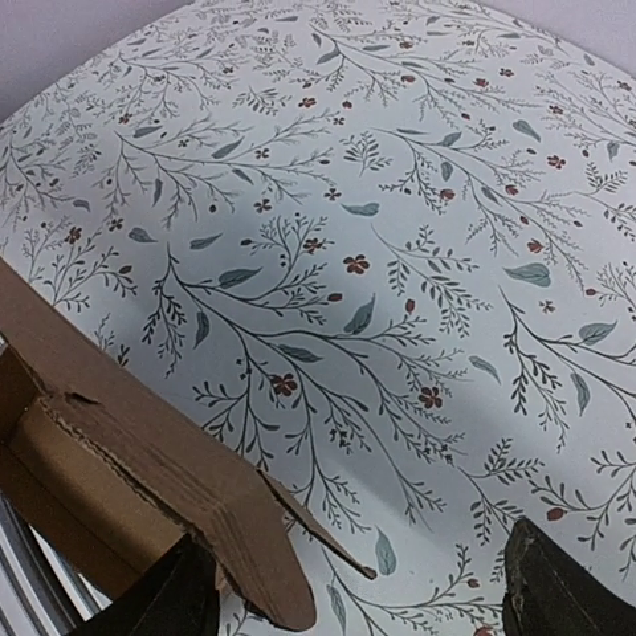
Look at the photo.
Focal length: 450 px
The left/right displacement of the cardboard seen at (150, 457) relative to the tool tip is 3.8 centimetres to the left.
